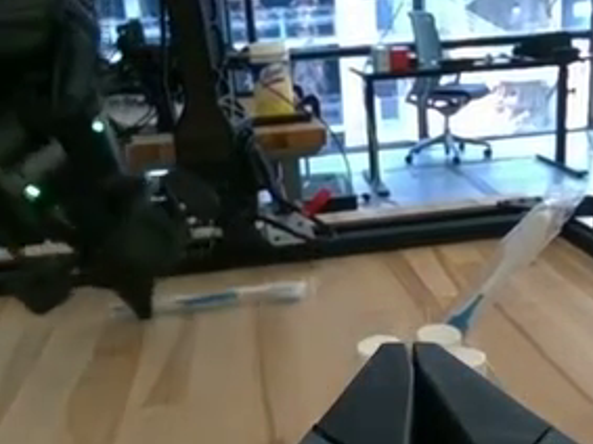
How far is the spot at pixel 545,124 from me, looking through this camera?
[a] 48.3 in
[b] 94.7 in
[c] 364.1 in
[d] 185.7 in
d
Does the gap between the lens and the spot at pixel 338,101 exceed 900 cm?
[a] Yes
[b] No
b
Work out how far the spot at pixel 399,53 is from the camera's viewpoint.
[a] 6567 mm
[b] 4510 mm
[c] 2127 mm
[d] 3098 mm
b
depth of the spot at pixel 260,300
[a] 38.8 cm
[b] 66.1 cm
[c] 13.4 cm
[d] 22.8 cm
b
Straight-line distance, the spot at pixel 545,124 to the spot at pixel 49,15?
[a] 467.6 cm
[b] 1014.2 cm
a
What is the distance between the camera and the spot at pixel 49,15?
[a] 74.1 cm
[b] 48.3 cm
b
